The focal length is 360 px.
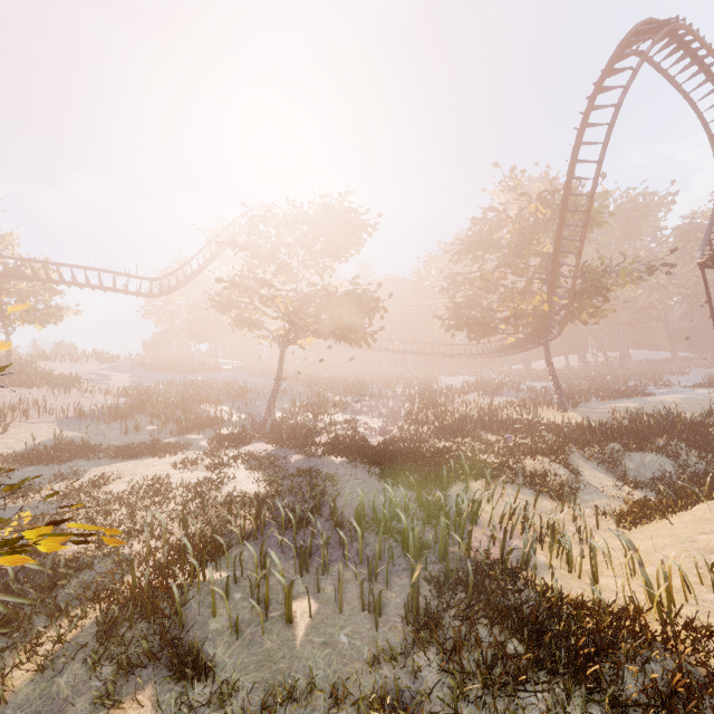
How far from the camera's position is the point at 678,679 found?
17.9 feet

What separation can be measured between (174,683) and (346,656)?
2636 mm

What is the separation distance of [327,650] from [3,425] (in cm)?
2362

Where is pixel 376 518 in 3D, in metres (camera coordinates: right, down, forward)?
(0.55, 4.52, 10.01)

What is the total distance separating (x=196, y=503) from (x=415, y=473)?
855 centimetres

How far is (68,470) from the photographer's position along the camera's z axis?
14.9 m

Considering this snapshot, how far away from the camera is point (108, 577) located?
8.14 m

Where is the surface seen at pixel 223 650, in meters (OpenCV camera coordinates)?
(-2.25, 4.95, 6.01)

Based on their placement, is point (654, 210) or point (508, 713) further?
point (654, 210)

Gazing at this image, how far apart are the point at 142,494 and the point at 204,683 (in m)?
8.85

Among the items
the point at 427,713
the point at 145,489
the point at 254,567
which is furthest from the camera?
the point at 145,489

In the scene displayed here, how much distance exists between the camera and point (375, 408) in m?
30.4

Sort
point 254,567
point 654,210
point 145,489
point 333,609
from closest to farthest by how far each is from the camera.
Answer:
point 333,609, point 254,567, point 145,489, point 654,210

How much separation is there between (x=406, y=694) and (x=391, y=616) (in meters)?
1.60

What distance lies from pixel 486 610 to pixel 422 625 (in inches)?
64.9

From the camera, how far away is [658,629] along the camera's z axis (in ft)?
21.5

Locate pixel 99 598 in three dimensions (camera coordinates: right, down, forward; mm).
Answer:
(-4868, 4572, 6758)

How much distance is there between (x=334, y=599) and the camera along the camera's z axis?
721cm

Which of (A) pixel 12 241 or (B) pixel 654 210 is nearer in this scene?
(A) pixel 12 241

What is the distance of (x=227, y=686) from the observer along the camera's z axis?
5156mm

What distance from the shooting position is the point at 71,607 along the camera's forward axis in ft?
22.7

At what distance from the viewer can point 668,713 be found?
5.10 meters

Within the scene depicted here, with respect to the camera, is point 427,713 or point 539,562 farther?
point 539,562
